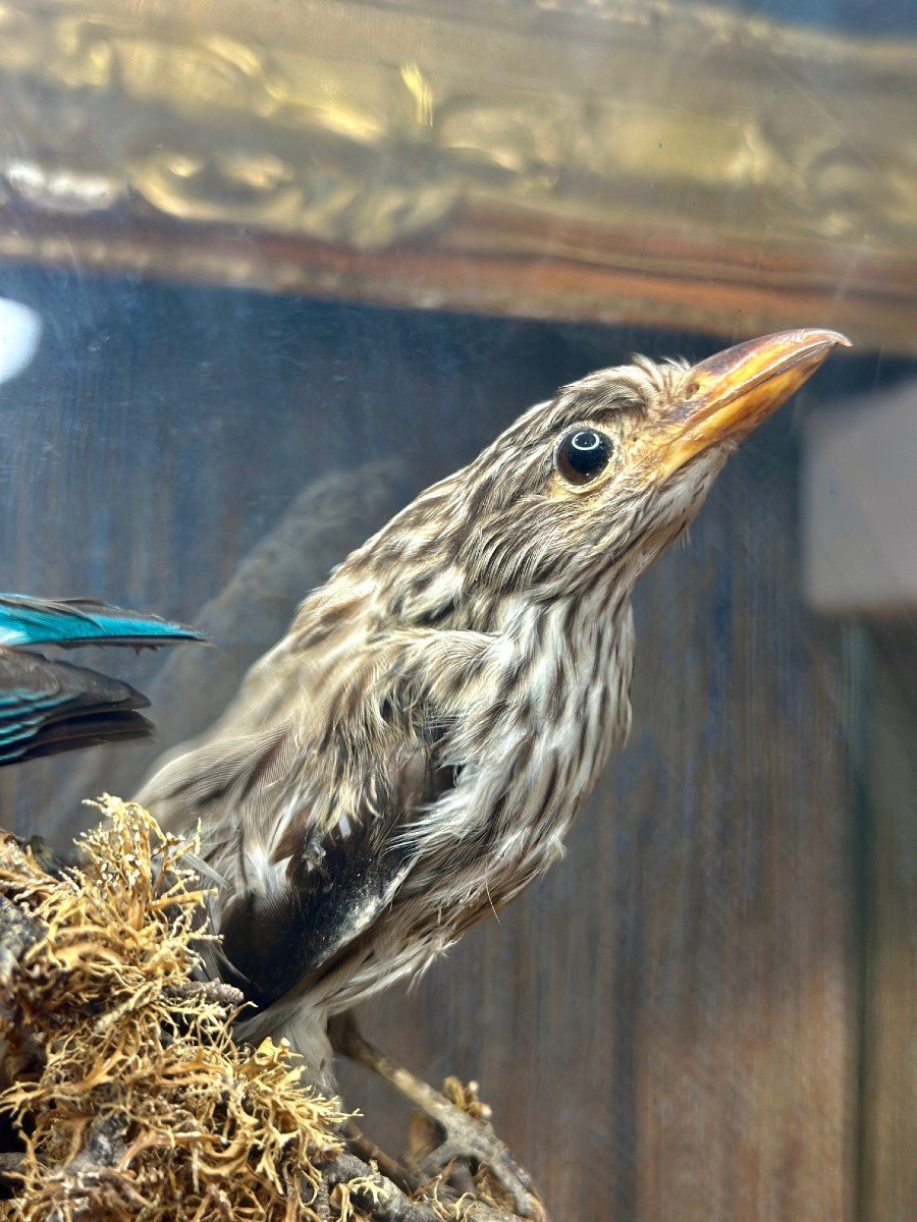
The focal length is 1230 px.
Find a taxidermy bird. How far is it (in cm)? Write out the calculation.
Pixel: (456, 690)
Edge pixels: (243, 1033), (805, 330)
Apparent size = sqrt((805 - 243)**2 + (1033 - 330)**2) = 900 px
Actual size ~ 10.8 cm
Distance = focal length * actual size / apparent size = 1230 * 10.8 / 900 = 14.8 cm
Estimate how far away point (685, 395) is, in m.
0.148
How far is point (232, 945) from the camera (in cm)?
14.1
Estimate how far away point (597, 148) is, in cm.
19.0
